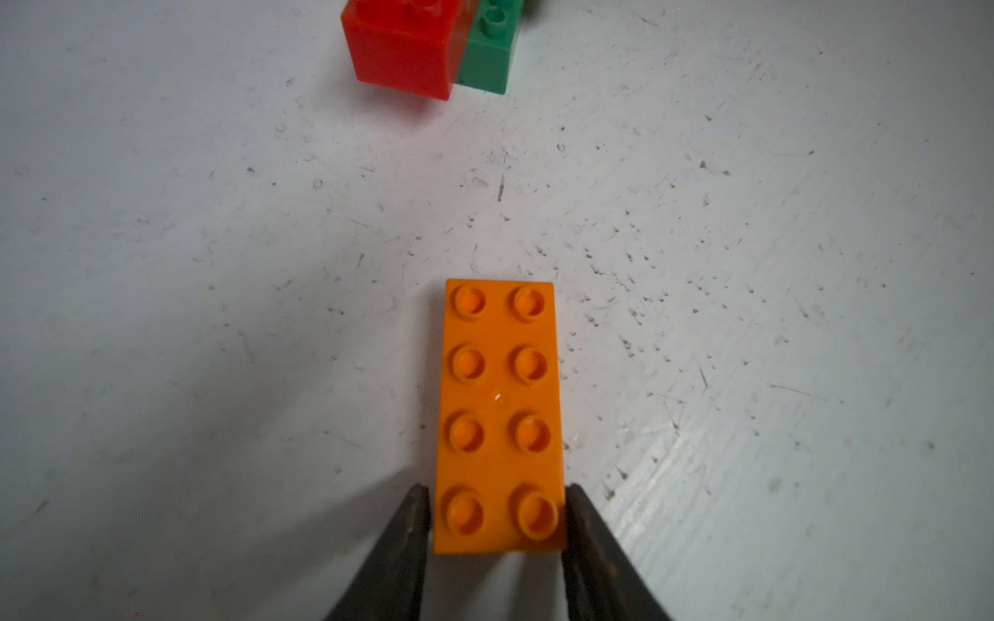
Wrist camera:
After a quarter turn clockwise of the image, which of the orange lego brick at column 498, row 484 or the dark green brick at column 484, row 65 lies closer to the right edge?
A: the dark green brick B: the orange lego brick
A: the dark green brick
Trimming the image upward from its lower edge, which of the dark green brick at column 484, row 65 or the orange lego brick at column 498, row 484 is the first to be trimmed off?
A: the dark green brick B: the orange lego brick
B: the orange lego brick
